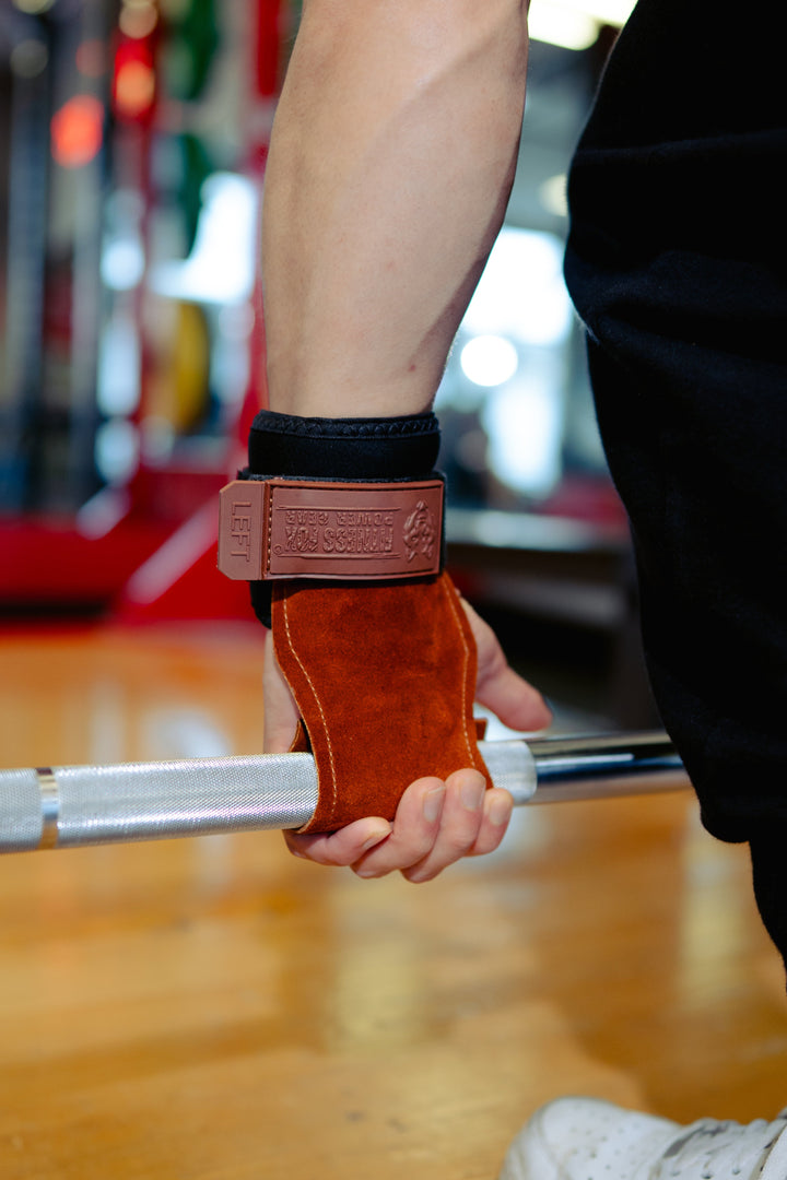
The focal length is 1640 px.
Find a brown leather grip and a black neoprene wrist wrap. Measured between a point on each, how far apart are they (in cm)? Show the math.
Brown leather grip: at (376, 689), depth: about 58.9 cm
Black neoprene wrist wrap: at (338, 457), depth: about 58.8 cm
Difference in the image plane: about 8.5 cm
Depth difference = 58.9 - 58.8 = 0.1 cm
Distance = sqrt(difference in the image plane^2 + depth difference^2) = sqrt(8.5^2 + 0.1^2) = 8.5 cm
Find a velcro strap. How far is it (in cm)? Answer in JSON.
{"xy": [329, 530], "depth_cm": 58.6}
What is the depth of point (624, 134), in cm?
59.3
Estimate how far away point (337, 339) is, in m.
0.588
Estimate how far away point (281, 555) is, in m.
0.584
